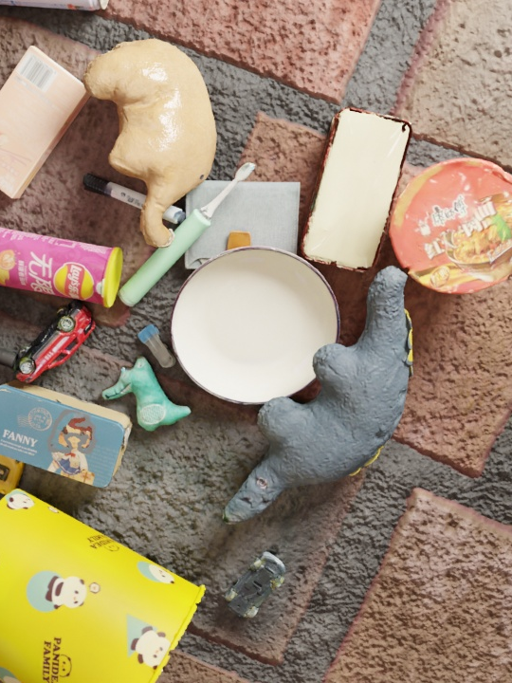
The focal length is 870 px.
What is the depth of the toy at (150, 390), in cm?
105.5
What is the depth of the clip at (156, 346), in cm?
104.7
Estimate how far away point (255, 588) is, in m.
1.05
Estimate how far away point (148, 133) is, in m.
0.92
